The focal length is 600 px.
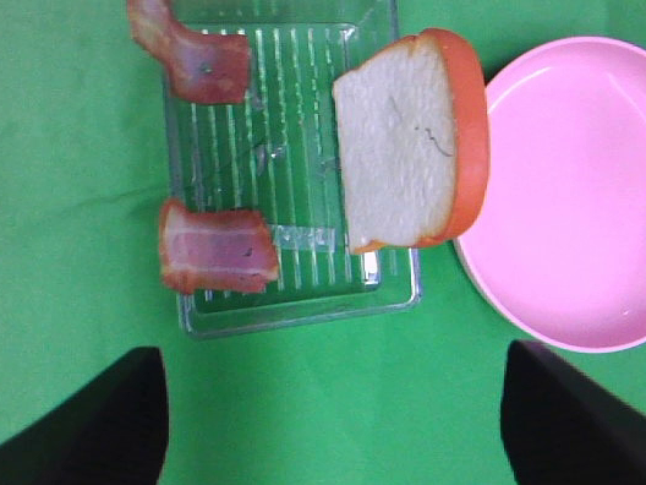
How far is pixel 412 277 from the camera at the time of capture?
344mm

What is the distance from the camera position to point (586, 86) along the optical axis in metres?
0.417

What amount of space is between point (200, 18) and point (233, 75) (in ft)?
0.125

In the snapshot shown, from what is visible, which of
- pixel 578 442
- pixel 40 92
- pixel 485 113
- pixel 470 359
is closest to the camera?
pixel 578 442

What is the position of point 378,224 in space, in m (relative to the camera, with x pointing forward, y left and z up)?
(0.336, -0.031, 0.010)

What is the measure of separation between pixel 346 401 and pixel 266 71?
8.34 inches

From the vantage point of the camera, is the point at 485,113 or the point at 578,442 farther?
the point at 485,113

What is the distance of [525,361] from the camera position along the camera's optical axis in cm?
10.8

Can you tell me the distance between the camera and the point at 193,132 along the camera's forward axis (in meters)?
0.360

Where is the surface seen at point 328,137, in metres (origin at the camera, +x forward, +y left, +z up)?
(0.381, -0.004, 0.066)

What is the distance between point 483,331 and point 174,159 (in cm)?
23.0

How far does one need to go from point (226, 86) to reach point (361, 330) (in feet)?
0.565

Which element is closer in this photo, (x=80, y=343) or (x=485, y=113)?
(x=485, y=113)

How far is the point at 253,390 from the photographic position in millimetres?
369

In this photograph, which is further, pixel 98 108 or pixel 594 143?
pixel 594 143

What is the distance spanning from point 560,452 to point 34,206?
31.7 cm

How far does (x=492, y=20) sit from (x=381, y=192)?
173mm

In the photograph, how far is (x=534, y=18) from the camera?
0.420 metres

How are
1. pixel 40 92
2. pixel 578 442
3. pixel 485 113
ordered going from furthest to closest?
pixel 40 92 > pixel 485 113 > pixel 578 442

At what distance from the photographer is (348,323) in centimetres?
38.4

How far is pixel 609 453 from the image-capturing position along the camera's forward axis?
8.1cm

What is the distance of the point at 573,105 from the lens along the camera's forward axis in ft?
1.370

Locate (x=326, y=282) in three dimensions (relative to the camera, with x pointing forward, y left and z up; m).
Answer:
(0.381, -0.002, -0.025)
